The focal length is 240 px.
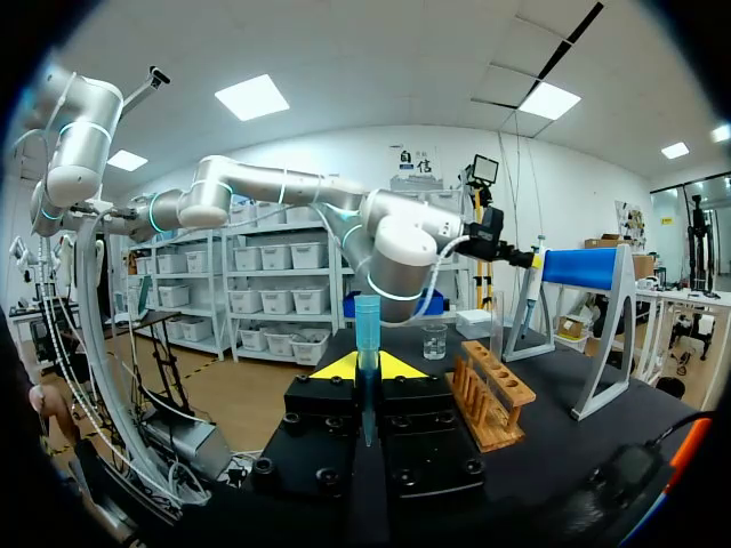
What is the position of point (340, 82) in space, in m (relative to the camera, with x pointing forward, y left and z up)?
(1.744, 0.271, 1.708)

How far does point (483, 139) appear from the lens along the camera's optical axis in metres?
2.486

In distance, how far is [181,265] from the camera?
230.9cm

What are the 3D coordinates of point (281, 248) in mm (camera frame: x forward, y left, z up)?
(2134, 824, 173)

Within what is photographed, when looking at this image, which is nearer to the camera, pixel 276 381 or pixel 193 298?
pixel 276 381

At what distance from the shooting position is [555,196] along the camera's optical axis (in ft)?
7.972

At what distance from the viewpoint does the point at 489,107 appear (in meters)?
1.995

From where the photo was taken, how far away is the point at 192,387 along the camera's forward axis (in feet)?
4.832

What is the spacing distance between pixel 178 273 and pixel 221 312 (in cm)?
74.3

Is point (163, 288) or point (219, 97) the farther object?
point (163, 288)

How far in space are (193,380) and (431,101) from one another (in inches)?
142.63

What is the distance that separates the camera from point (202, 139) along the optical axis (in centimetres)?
222.6

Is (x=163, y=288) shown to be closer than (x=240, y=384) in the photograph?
No

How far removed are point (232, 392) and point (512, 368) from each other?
199.9 cm

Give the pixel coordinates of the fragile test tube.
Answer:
(366, 331)

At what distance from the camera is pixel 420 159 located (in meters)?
2.533

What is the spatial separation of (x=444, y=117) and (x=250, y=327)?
3281 millimetres

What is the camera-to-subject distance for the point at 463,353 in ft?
1.935
